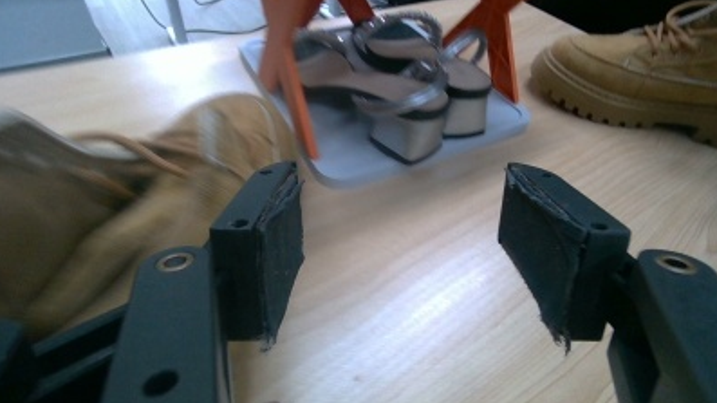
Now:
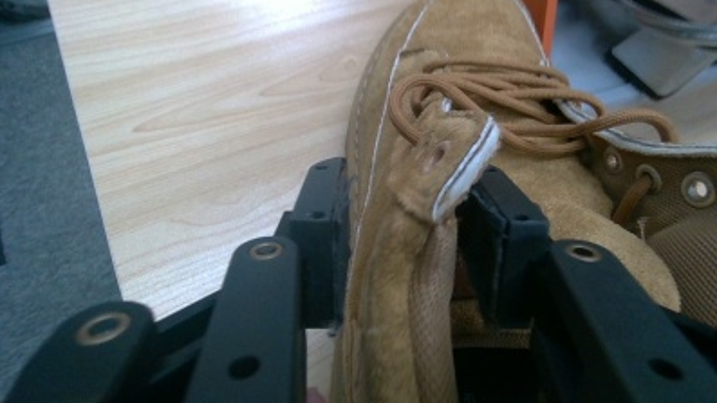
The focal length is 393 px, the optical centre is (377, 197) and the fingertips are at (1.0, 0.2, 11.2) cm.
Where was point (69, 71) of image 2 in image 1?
out of view
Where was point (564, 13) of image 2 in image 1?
[343, 118]
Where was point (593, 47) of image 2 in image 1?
[364, 137]
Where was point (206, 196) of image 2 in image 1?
out of view
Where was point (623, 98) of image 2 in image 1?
[385, 167]
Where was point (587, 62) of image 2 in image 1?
[359, 146]
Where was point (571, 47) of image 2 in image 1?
[348, 139]
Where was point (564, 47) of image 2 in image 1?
[340, 139]
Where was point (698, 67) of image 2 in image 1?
[422, 135]
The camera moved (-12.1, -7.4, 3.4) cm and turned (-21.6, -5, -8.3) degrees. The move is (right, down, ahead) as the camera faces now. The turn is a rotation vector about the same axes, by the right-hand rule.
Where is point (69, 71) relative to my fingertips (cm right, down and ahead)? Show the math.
Match in image 1: out of view, so can't triangulate
Depth by eye ≈ 23.6 cm
Right of the camera ≈ -18.7 cm
Down from the camera ≈ -7.6 cm
From the fingertips = (right, down, depth) − fingertips = (-18.7, -7.6, 23.6) − (1.0, 0.2, 11.2) = (-19.7, -7.8, 12.4) cm
Is that point where the fingertips would close? no
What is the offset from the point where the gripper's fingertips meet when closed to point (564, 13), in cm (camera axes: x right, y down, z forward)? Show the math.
Match in image 1: (343, 118)
Lens distortion: small
Without the rotation = (343, 118) rotated by (21.6, 5, 8.3) degrees = (401, -59)
Shift in x = 401 − 564 = -163 px
Pixels from centre = 401 − 377 = 24 px
Depth = (focal length × move right − pixels from centre × move ahead) / shift = (393 × (-12.1) − 24 × 3.4) / (-163) = (-4755.3 − 81.6) / (-163) = -4836.9 / (-163) = 29.7 cm
Right of the camera ≈ 14.3 cm
Down from the camera ≈ -14.0 cm
From the fingertips = (right, down, depth) − fingertips = (14.3, -14.0, 29.7) − (1.0, 0.2, 11.2) = (13.3, -14.2, 18.5) cm
Is that point where the fingertips would close? no
